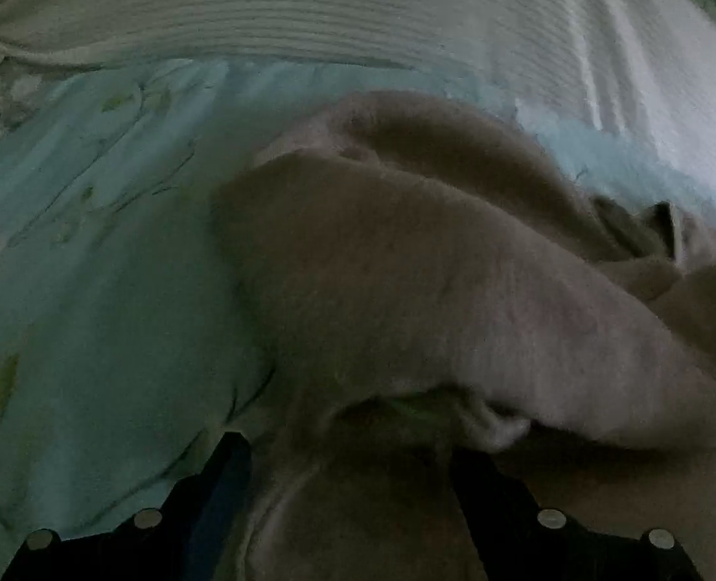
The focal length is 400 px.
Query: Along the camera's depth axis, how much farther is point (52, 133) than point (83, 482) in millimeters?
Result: 125mm
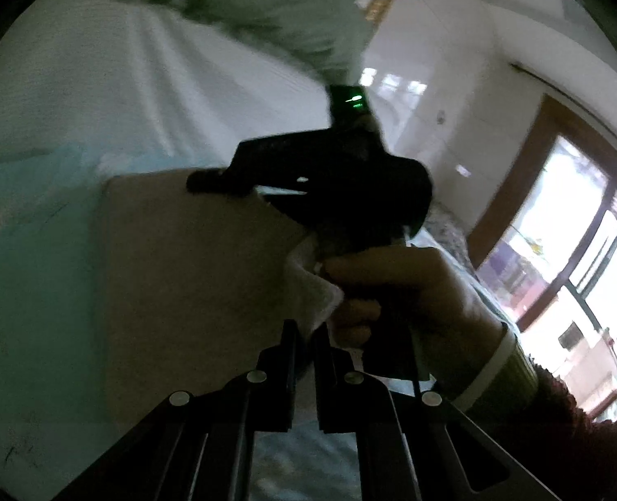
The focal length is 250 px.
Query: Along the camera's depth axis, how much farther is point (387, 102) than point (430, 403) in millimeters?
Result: 690mm
